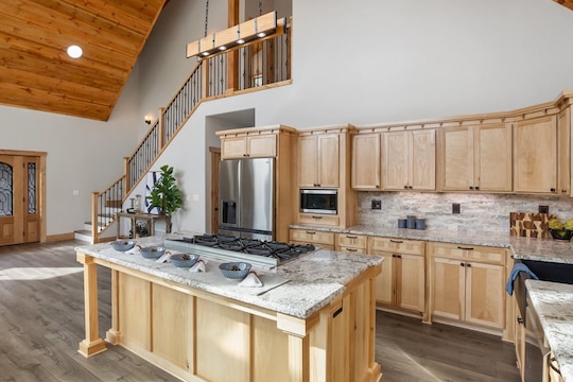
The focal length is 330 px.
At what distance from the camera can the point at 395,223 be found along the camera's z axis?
4307 millimetres

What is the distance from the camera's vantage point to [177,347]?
2.44m

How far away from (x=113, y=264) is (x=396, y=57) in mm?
4169

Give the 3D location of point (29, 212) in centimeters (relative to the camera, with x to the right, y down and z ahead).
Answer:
(-601, 51, 740)

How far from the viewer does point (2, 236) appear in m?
7.01

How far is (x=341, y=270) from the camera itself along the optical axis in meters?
2.11

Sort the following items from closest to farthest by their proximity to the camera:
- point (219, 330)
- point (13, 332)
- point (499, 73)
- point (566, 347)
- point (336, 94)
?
point (566, 347), point (219, 330), point (13, 332), point (499, 73), point (336, 94)

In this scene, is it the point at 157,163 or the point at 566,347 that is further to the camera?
the point at 157,163

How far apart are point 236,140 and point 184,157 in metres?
2.29

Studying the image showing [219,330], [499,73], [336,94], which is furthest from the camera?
[336,94]

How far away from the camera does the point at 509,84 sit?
12.5 ft

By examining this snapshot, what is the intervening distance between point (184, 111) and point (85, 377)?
18.7 feet

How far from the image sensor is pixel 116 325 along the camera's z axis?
291 cm

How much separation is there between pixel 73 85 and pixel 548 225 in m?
8.86

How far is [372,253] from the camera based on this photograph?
3.81 meters

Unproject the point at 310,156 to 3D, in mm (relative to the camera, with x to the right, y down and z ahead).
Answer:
(318, -468, 4473)

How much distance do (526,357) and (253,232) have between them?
3259 mm

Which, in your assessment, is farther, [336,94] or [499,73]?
[336,94]

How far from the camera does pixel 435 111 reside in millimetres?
4209

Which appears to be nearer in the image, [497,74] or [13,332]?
[13,332]

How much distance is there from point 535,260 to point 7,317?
201 inches

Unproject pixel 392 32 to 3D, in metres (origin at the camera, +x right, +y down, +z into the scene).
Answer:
(1.41, -2.13, 4.46)

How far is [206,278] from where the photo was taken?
1.92m
